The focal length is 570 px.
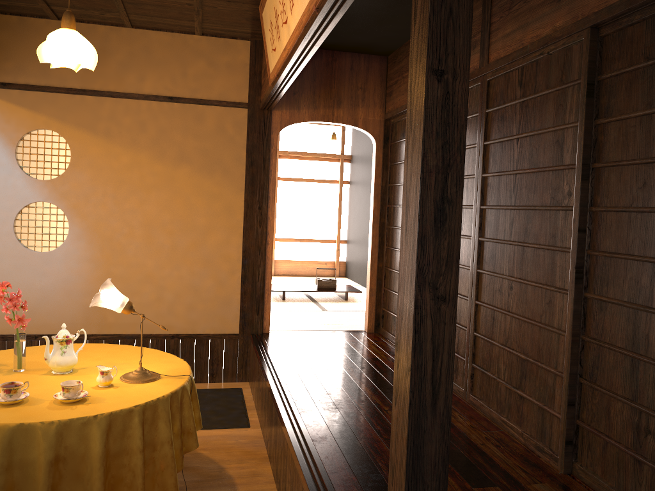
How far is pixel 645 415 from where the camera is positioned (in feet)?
7.18

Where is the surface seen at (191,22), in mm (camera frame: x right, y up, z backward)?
(-1100, 1671, -4587)

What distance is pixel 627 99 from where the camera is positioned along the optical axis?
2.34 meters

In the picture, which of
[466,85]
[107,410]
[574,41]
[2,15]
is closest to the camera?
[466,85]

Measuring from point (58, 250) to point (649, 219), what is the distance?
4308 mm

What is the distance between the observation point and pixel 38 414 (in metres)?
2.33

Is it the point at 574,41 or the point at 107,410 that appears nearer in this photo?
the point at 107,410

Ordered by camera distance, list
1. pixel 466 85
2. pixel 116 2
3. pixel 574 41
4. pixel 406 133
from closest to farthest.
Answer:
pixel 466 85 → pixel 406 133 → pixel 574 41 → pixel 116 2

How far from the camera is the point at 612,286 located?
239cm

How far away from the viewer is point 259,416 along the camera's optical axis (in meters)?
4.18

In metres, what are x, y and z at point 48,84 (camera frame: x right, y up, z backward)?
(-2.29, 1.18, -4.65)

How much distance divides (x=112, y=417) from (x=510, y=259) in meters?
2.13

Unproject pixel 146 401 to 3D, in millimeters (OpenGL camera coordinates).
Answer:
(-812, -771, -2539)

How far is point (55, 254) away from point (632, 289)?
4255mm

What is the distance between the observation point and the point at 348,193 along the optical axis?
46.1 feet

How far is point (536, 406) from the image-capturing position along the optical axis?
9.23ft

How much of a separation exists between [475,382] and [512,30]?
2053 mm

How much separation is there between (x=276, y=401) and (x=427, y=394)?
87.7 inches

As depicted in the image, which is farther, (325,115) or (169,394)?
(325,115)

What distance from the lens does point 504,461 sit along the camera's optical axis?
266cm

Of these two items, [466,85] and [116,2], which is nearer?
[466,85]

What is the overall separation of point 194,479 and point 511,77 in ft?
9.54

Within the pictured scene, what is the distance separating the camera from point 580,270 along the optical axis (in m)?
2.53
